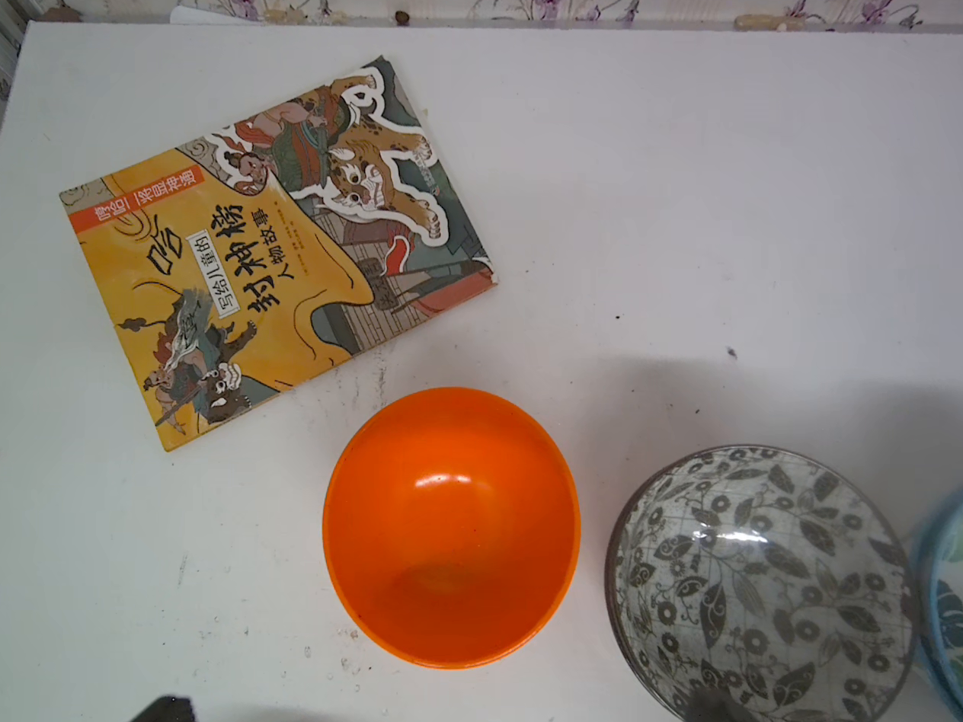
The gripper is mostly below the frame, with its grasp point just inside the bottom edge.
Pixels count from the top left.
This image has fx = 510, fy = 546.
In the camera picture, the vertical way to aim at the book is up.
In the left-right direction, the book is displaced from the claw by 10.0 cm to the left.
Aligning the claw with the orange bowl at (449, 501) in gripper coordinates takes 0.3 cm to the right and 6.9 cm down.
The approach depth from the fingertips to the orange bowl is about 16.6 cm.
